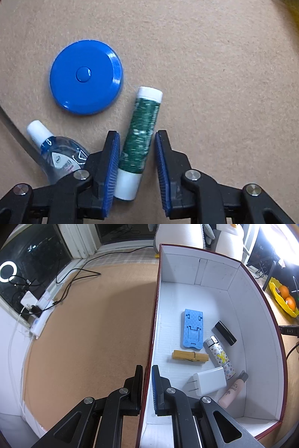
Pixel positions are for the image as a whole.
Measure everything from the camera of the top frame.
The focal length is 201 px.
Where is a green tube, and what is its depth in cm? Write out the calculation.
Position in the image: (140, 138)
Opposite edges: (124, 140), (149, 147)
Size in the image = √((149 - 124)² + (147 - 140)²) = 26 px
True size ≈ 1.5 cm
Distance from the camera = focal length · true size / size in the image = 201 · 1.5 / 26 = 11.6 cm
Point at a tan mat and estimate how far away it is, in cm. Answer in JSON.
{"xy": [216, 61], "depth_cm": 13.7}
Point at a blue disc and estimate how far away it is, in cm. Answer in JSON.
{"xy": [85, 77], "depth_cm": 12.3}
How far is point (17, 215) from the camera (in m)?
0.051
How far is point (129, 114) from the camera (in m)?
0.131
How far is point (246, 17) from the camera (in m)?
0.145
